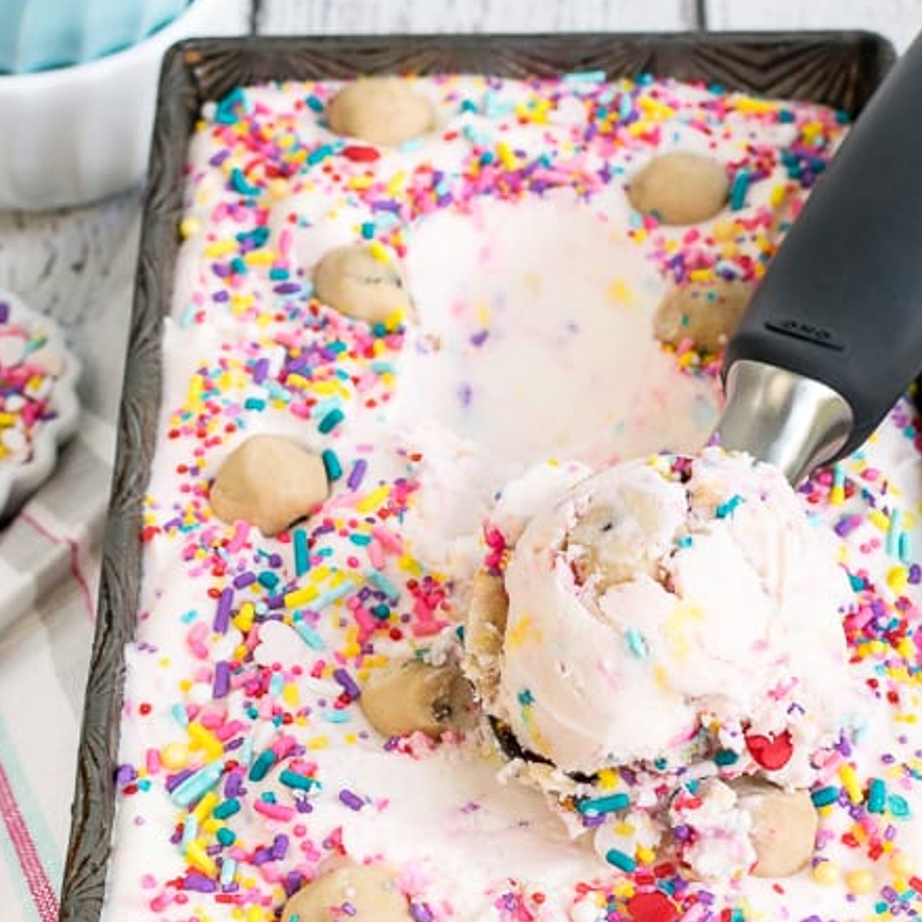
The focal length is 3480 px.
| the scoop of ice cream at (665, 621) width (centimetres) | 5.7 |
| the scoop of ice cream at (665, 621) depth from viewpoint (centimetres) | 53.0 |
